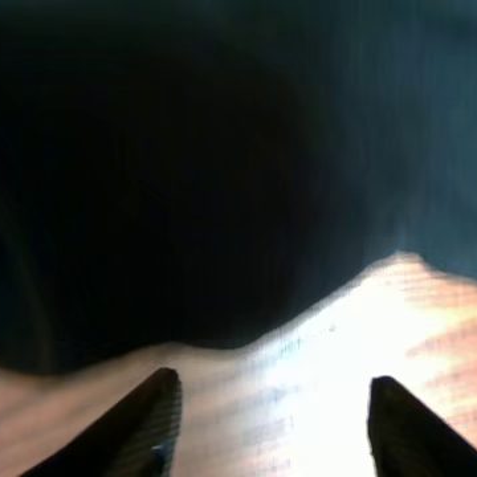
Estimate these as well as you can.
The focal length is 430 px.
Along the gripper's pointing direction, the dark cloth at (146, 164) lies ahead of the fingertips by 1.7 inches.
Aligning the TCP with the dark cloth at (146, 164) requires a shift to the left.
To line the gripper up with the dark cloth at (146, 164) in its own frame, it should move 1.4 inches left and 1.5 inches up.
